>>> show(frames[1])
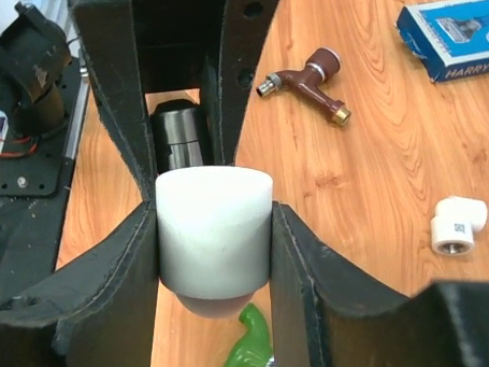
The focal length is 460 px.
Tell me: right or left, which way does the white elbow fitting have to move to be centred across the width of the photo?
left
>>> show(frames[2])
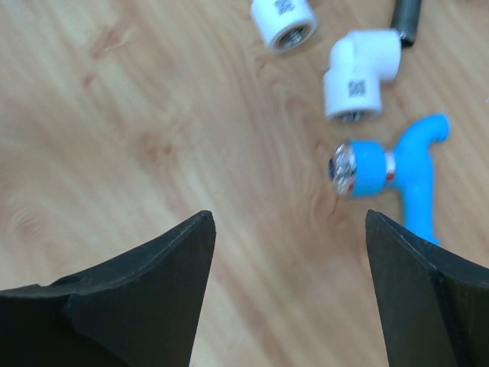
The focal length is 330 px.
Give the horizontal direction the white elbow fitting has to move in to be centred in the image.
left
